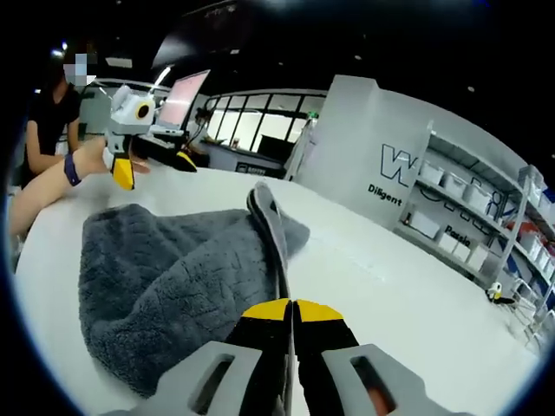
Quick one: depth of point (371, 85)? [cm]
202.6 centimeters

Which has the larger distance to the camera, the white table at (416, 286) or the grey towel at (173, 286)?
the white table

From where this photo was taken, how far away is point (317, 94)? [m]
3.178 meters

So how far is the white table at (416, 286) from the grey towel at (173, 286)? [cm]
46.2 centimeters

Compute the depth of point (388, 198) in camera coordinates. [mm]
2236 millimeters

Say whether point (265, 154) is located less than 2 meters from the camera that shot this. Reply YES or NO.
NO

